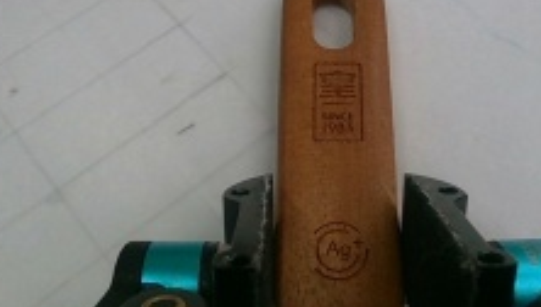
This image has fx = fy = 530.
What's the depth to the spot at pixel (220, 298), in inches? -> 2.6
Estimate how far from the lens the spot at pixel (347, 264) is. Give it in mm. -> 85
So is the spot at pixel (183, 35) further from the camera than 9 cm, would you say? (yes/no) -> Yes.
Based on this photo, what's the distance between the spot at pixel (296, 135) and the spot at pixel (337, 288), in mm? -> 29
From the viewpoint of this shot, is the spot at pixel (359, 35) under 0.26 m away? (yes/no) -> Yes.
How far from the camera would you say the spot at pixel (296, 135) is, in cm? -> 9.6
